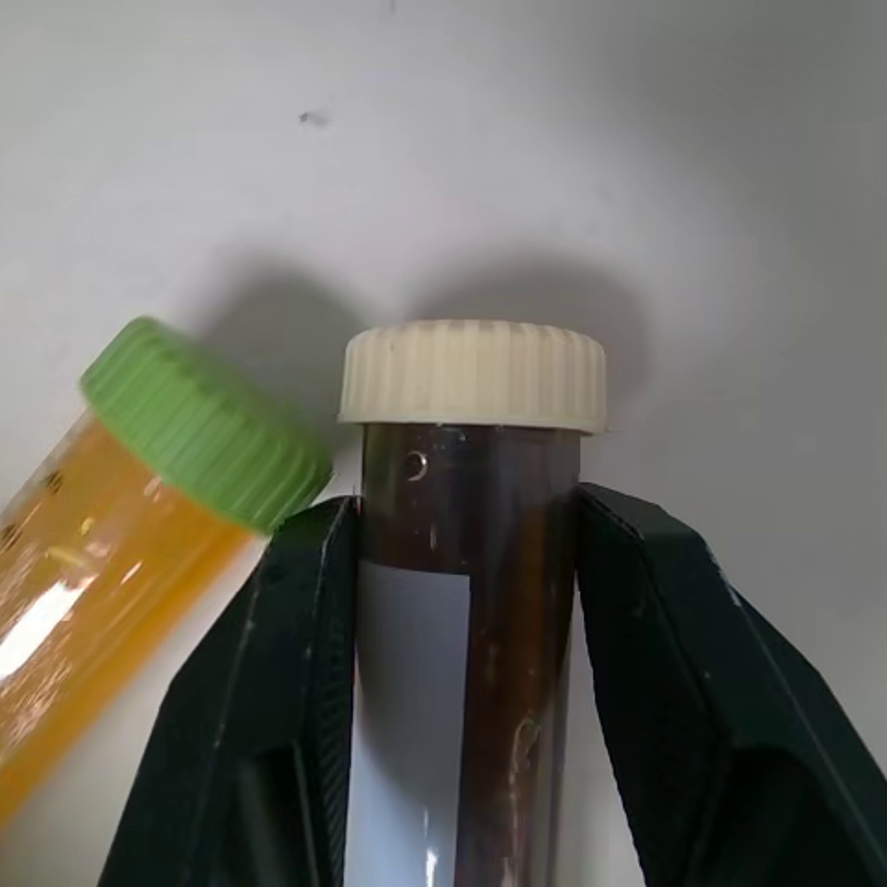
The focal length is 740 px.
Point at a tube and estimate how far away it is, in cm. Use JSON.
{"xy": [473, 411], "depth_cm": 8.2}
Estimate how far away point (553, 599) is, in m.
0.086
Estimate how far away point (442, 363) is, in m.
0.083
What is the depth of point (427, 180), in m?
0.117
